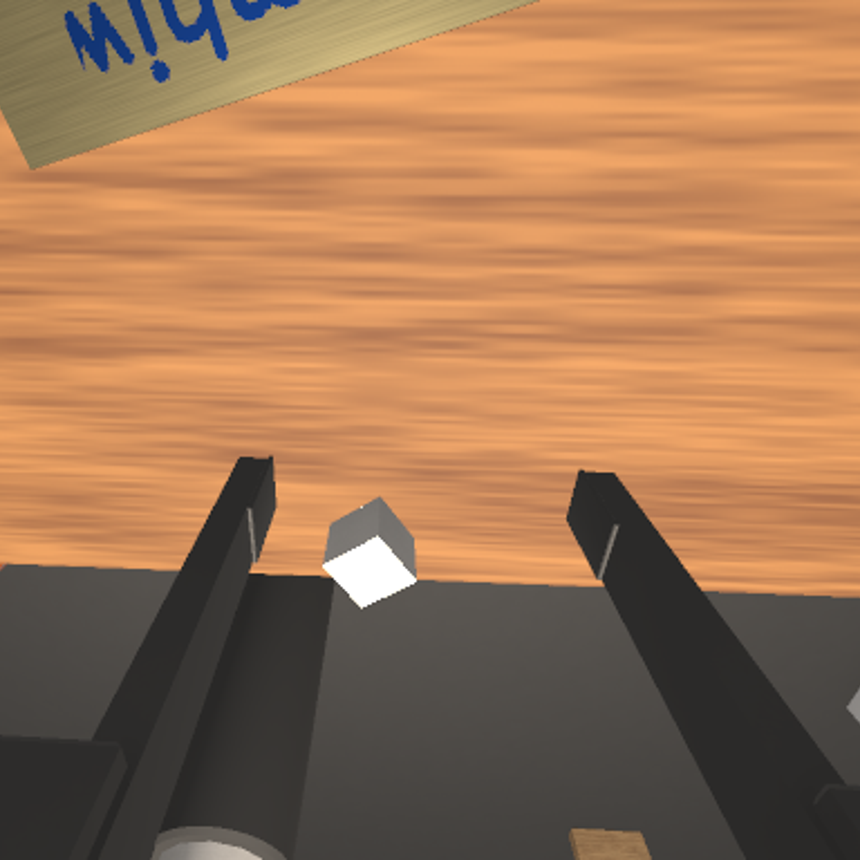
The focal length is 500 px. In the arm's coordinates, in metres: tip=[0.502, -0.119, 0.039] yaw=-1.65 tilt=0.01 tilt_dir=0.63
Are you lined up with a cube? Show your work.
Cube: at (370, 554)
Where the gripper would land: (412, 373)
Error right in the image ≈ -0.011 m
Error up in the image ≈ -0.059 m
Image right, in the arm's axes = (cos(yaw), sin(yaw)) = (cos(-1.65), sin(-1.65)) = (-0.079, -0.997)
Image up, in the arm's axes = (-sin(yaw), cos(yaw)) = (0.997, -0.079)
Move = error right · image right + error up · image up = -0.011 · (-0.079, -0.997) + (-0.059) · (0.997, -0.079) = (-0.058, 0.016) m
Goal = tip + move = (0.502, -0.119) + (-0.058, 0.016) = (0.444, -0.103) m
Distance to move = √((-0.058)² + 0.016²) = 0.060 m
Lined up (within 0.02 m)? 0.060 ≥ 0.02, so no
